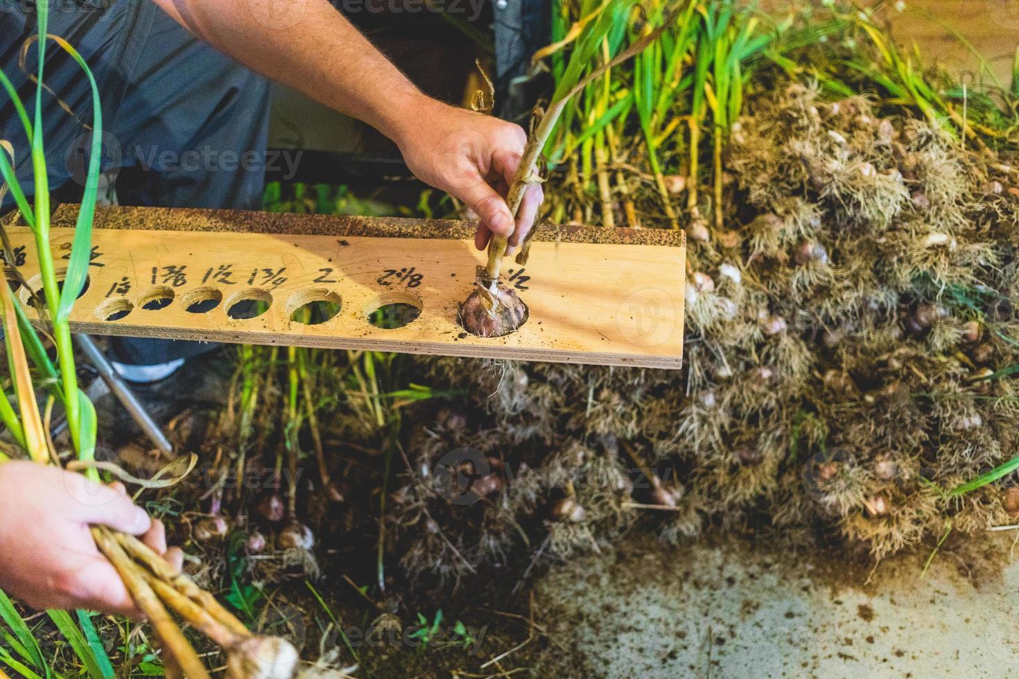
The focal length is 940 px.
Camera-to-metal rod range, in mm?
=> 1056 mm
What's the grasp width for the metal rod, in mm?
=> 18 mm
